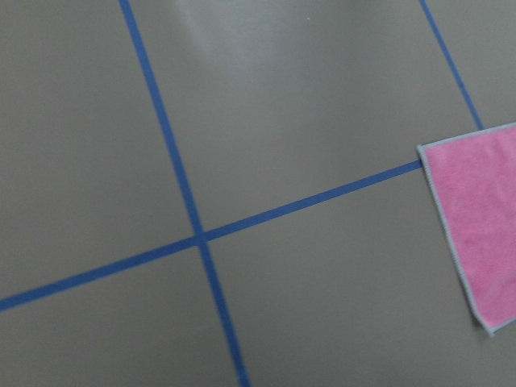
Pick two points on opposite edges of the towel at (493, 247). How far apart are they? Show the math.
Physical size ≈ 23.8 cm
Endpoints: (466, 135), (511, 321)
Size in pixels = √((511 − 466)² + (321 − 135)²) = 191 px
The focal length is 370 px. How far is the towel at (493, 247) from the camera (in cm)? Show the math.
Distance = focal length × physical size ÷ size in pixels = 370 × 23.8 ÷ 191 = 46.1 cm
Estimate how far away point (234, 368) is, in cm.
35.8
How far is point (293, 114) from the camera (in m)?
0.435
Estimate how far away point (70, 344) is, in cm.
32.5
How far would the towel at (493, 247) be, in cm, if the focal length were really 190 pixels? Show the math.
Distance = focal length × physical size ÷ size in pixels = 190 × 23.8 ÷ 191 = 23.7 cm
